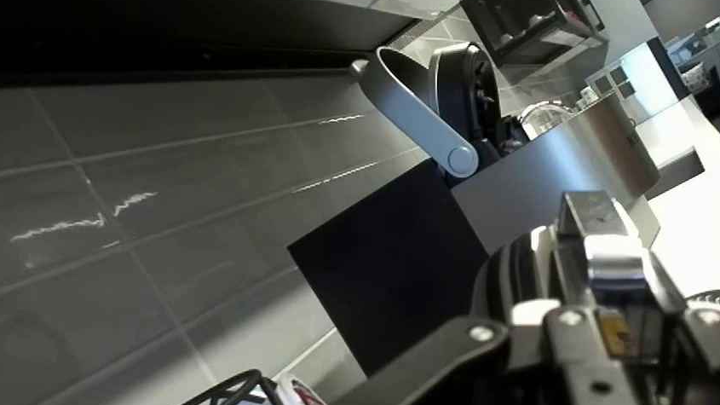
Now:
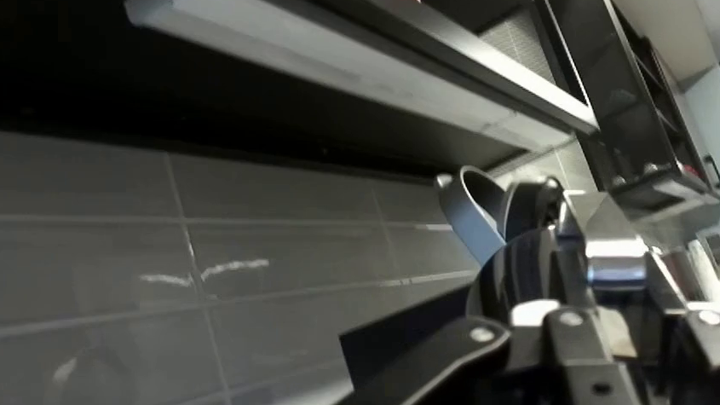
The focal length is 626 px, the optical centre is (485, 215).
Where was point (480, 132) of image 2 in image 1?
[367, 7]
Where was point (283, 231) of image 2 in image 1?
[187, 152]
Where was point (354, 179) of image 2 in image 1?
[244, 82]
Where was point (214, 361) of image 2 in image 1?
[157, 300]
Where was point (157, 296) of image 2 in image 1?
[73, 247]
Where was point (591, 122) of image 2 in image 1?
out of view
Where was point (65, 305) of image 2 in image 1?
out of view
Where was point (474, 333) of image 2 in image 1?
on the gripper
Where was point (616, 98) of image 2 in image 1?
out of view
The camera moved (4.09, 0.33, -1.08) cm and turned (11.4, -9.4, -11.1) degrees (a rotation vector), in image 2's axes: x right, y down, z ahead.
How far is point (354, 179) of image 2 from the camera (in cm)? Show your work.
Match in image 1: (244, 82)
Lens distortion: small
Corrected for the turn = (244, 82) rotated by (-11.4, 9.4, 11.1) degrees = (376, 180)
Shift in x = 376 - 354 = 22 px
Pixels from centre = 376 - 485 = -109 px
Depth = (focal length * move right - pixels from centre * move ahead) / shift = (626 * 4.09 - (-109) * (-1.08)) / 22 = (2560.34 - 117.72) / 22 = 2442.62 / 22 = 111.0 cm
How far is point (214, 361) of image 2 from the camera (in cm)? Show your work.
Match in image 1: (157, 300)
Lens distortion: small
Corrected for the turn = (157, 300) rotated by (-11.4, 9.4, 11.1) degrees = (248, 366)
Shift in x = 248 - 214 = 34 px
Pixels from centre = 248 - 485 = -237 px
Depth = (focal length * move right - pixels from centre * move ahead) / shift = (626 * 4.09 - (-237) * (-1.08)) / 34 = (2560.34 - 255.96) / 34 = 2304.38 / 34 = 67.8 cm
